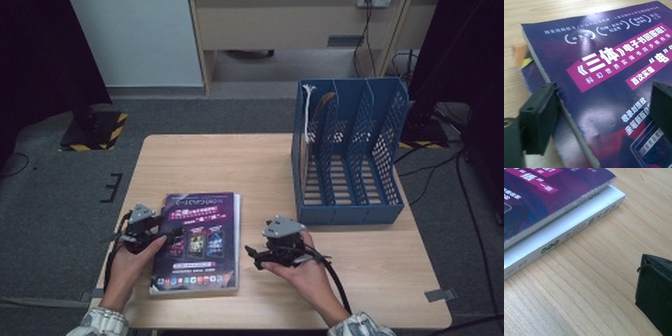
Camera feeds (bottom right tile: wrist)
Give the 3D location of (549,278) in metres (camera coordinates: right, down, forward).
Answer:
(-0.032, 0.022, 0.176)

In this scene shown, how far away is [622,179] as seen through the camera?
29.6 centimetres

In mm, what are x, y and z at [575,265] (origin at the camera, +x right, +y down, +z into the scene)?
(-12, 12, 191)

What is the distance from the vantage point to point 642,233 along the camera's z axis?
0.236m

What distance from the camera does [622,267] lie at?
0.661 ft

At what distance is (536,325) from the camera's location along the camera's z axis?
5.87 inches

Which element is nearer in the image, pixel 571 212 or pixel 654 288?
pixel 654 288

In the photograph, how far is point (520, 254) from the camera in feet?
0.538

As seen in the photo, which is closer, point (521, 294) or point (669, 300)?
point (669, 300)

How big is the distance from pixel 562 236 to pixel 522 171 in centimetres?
8.2

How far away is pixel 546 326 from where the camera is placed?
0.151m

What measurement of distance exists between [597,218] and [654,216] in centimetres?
6.9

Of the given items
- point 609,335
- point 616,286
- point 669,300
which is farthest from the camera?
point 616,286

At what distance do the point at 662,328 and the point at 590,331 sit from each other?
7.9 centimetres

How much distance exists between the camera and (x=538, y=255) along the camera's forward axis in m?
0.180

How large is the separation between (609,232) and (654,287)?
0.453ft

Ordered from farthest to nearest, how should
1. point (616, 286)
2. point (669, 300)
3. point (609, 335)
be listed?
1. point (616, 286)
2. point (609, 335)
3. point (669, 300)

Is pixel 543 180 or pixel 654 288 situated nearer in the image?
pixel 654 288

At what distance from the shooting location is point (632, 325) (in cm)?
16.9

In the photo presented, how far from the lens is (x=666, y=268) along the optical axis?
3.47 inches

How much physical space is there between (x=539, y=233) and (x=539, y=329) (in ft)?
0.259

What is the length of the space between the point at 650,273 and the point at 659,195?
21.9 centimetres

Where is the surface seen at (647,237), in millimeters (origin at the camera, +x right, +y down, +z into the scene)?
(57, -14, 234)
